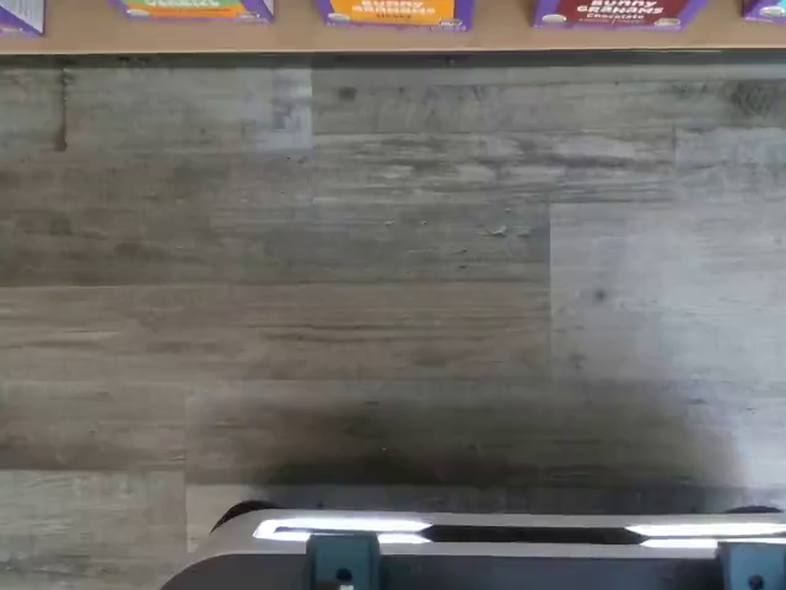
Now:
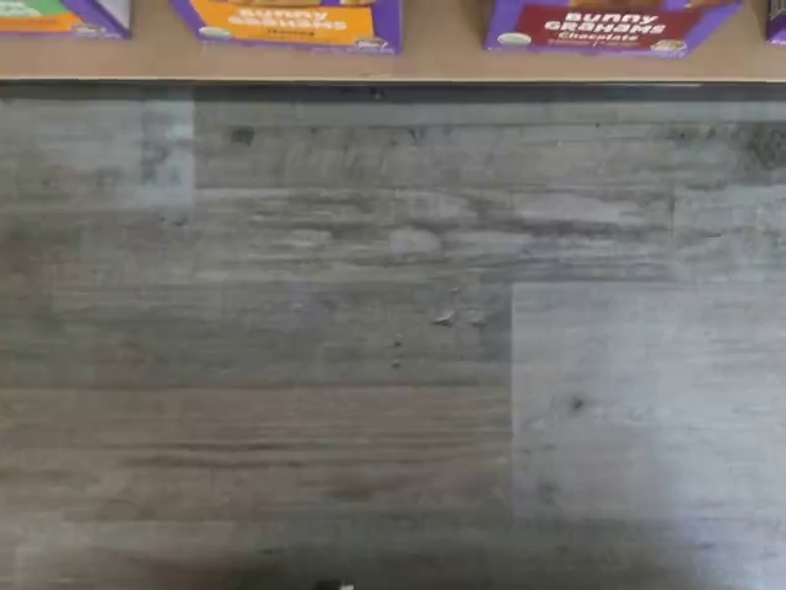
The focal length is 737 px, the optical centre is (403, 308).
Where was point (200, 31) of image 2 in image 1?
[329, 16]
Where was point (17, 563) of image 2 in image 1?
[185, 412]
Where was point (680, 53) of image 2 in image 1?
[677, 27]
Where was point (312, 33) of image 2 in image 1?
[409, 17]
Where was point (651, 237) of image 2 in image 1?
[657, 168]
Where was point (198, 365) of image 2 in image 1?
[316, 267]
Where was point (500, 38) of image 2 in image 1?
[544, 18]
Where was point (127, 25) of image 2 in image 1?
[272, 12]
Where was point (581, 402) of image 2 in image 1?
[603, 294]
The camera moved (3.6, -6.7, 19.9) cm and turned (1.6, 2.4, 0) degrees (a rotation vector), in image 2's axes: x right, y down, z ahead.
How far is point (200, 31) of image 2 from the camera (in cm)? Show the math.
Same point in image 1: (329, 16)
Lens distortion: small
With the camera's turn undone = (329, 16) rotated by (-1.6, -2.4, 0) degrees = (299, 38)
Parallax in x = 299 - 200 = 99 px
Pixels from centre = 299 - 403 = -104 px
Depth = (focal length * move right - pixels from centre * move ahead) / parallax = (737 * 3.6 - (-104) * 19.9) / 99 = (2653.2 - (-2069.6)) / 99 = 4722.8 / 99 = 47.7 cm
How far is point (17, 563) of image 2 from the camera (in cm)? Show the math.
Same point in image 1: (185, 412)
Lens distortion: small
With the camera's turn undone = (185, 412) rotated by (-1.6, -2.4, 0) degrees = (150, 435)
Parallax in x = 150 - 17 = 133 px
Pixels from centre = 150 - 403 = -253 px
Depth = (focal length * move right - pixels from centre * move ahead) / parallax = (737 * 3.6 - (-253) * 19.9) / 133 = (2653.2 - (-5034.7)) / 133 = 7687.9 / 133 = 57.8 cm
